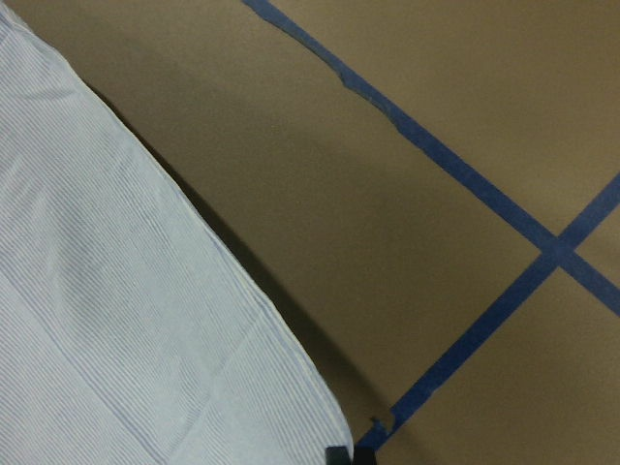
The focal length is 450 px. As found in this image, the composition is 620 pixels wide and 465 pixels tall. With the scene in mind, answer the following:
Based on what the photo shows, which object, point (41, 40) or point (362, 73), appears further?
point (41, 40)

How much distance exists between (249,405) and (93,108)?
20.7 cm

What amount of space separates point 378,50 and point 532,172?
10.5cm

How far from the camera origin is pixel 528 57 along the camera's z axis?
0.756ft

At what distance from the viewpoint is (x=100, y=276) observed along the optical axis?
0.273 meters

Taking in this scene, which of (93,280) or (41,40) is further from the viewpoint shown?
(41,40)

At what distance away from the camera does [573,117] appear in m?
0.224

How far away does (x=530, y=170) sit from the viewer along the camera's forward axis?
22.7 cm

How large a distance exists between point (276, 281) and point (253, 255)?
2.1 centimetres

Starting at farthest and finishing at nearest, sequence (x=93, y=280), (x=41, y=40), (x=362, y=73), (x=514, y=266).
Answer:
(x=41, y=40)
(x=93, y=280)
(x=362, y=73)
(x=514, y=266)

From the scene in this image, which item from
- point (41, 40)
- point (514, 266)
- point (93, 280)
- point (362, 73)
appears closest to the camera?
point (514, 266)

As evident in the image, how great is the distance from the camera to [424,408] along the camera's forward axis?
9.19 inches

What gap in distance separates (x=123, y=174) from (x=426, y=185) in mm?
183

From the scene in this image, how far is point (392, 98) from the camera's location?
0.805 feet

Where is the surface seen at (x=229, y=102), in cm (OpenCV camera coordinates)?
(-4.9, -7.7, 26.8)

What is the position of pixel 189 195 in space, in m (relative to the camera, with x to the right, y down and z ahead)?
(-0.073, -0.022, 0.270)

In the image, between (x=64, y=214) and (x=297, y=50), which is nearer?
(x=297, y=50)

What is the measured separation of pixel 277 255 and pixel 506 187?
0.127m

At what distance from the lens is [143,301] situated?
0.260 meters

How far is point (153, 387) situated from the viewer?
0.251 metres

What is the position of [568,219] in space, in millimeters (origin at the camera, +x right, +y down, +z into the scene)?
(128, -6, 222)

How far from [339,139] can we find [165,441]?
0.193m

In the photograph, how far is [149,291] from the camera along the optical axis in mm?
259
